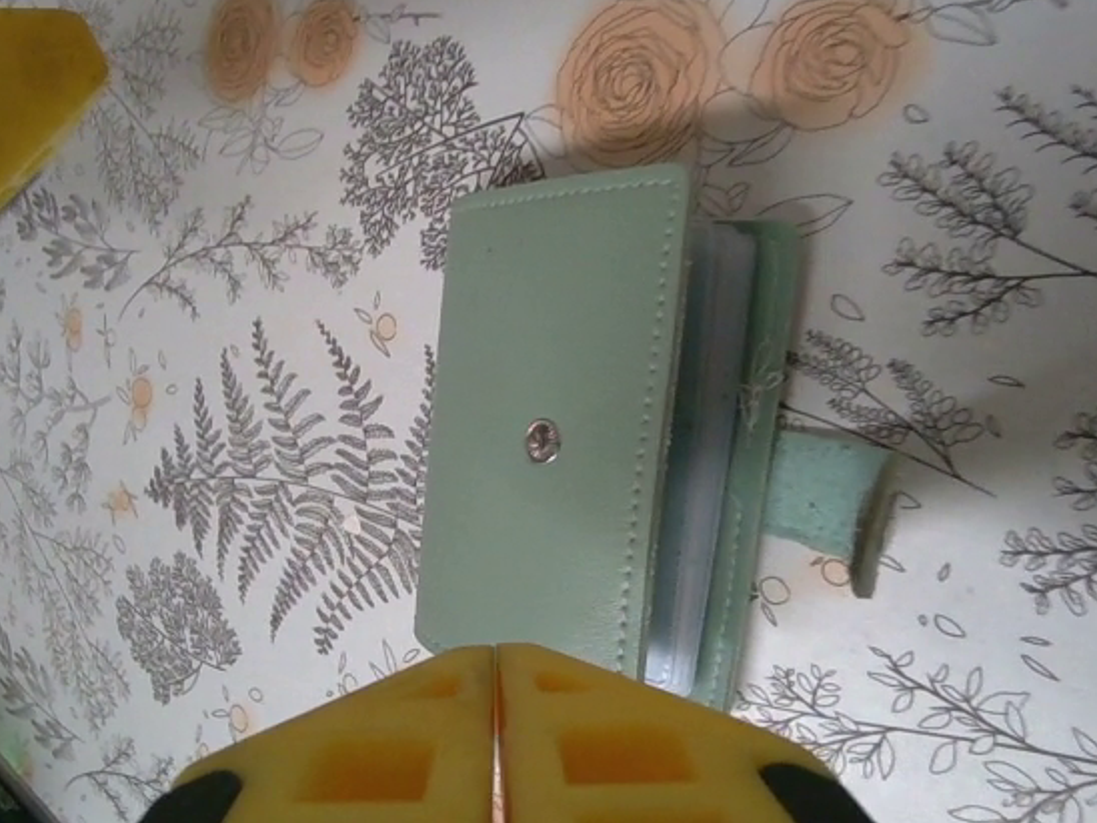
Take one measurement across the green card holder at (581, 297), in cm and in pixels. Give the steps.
Physical size ≈ 8.2 cm
Edges: (433, 412), (822, 449)
Apparent size = √((822 - 433)² + (449 - 412)²) = 391 px
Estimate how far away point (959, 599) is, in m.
0.138
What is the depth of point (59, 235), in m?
0.328
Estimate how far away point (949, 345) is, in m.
0.139
